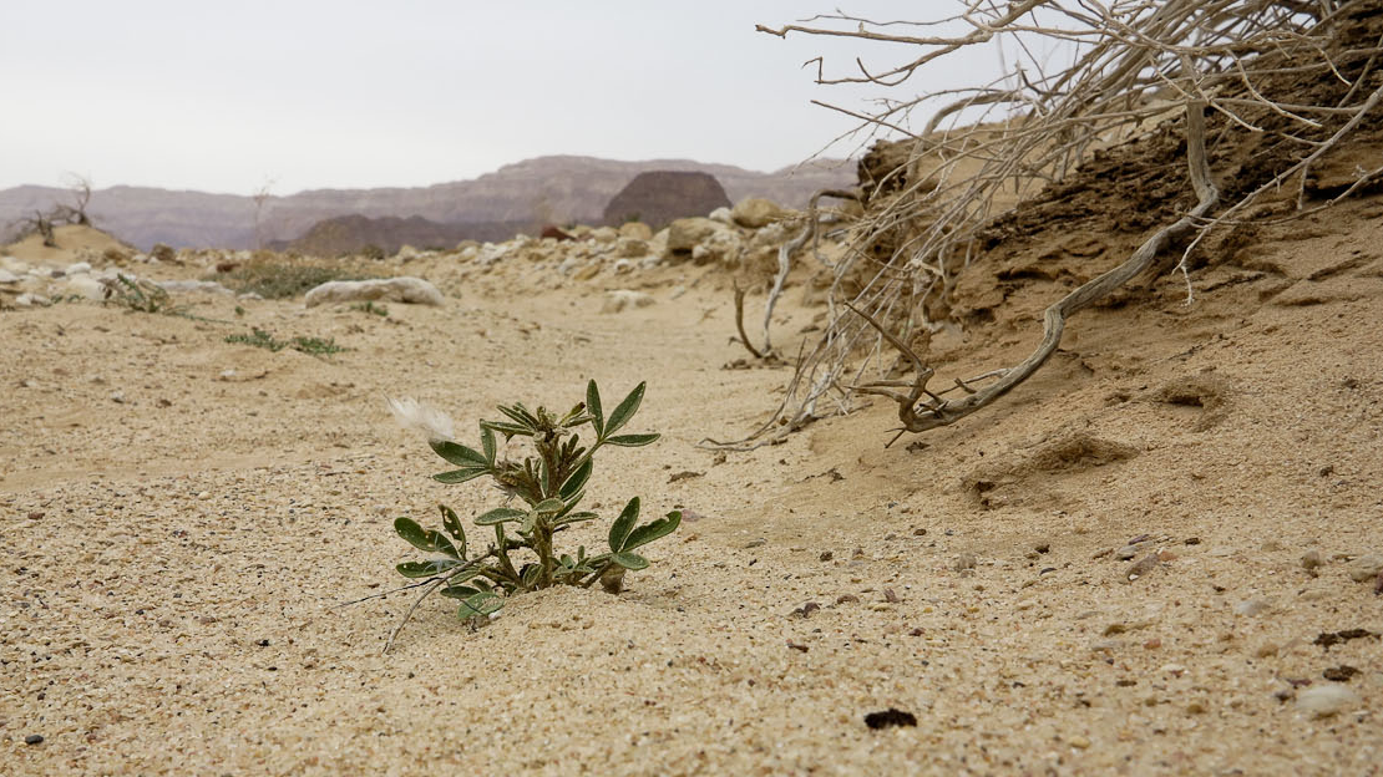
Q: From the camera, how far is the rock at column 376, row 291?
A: Around 266.7 cm
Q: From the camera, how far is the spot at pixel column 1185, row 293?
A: Around 109.4 cm
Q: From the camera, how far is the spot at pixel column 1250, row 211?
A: Around 110.3 cm
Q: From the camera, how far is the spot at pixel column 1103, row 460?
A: Around 95.4 cm
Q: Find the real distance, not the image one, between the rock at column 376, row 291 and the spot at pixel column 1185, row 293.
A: Around 195.6 cm
